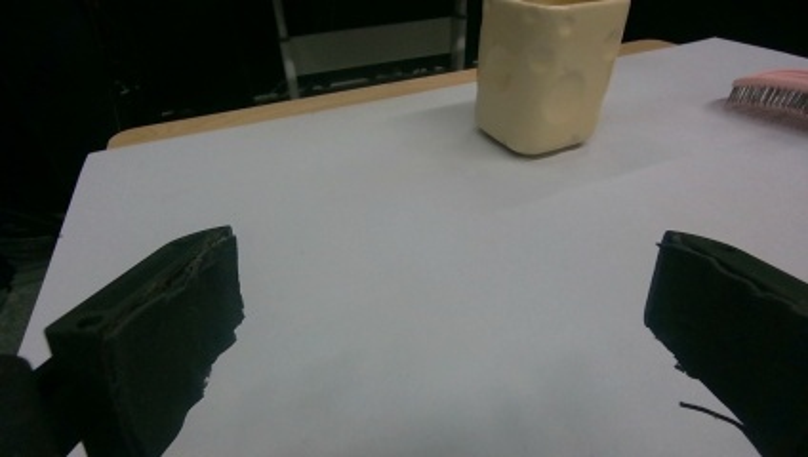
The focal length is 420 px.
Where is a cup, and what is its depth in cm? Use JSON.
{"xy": [551, 40], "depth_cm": 27.2}
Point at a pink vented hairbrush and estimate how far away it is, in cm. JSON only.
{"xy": [770, 92], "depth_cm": 37.5}
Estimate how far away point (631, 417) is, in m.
0.166
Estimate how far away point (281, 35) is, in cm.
152.6
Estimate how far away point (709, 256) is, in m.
0.074
